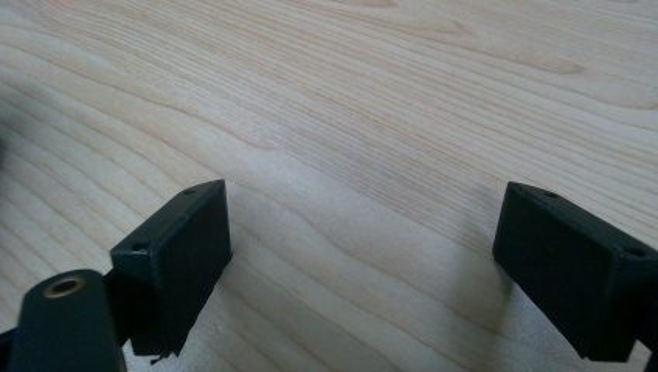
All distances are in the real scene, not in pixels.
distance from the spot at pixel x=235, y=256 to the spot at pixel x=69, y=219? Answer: 5.6 centimeters
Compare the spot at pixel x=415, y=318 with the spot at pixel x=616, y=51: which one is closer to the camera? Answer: The spot at pixel x=415, y=318
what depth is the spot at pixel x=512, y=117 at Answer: 12.5 centimeters
